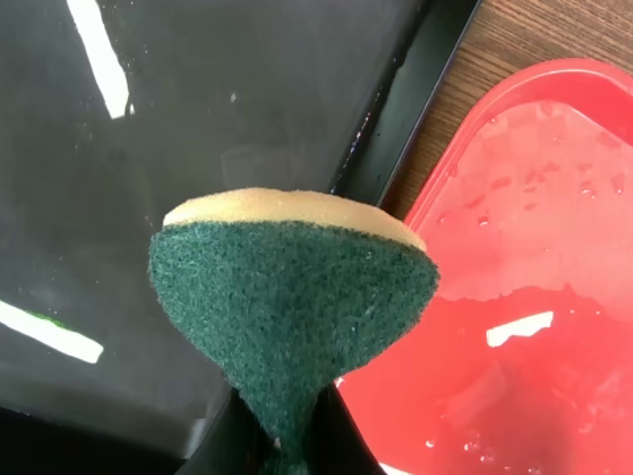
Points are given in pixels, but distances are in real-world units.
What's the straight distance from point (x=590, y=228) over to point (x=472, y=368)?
8.5 cm.
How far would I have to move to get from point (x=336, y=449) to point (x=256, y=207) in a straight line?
4.1 cm.
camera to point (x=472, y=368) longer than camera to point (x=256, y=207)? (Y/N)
Y.
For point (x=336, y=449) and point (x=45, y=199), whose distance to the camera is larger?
Point (x=45, y=199).
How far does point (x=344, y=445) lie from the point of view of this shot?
6.4 cm.
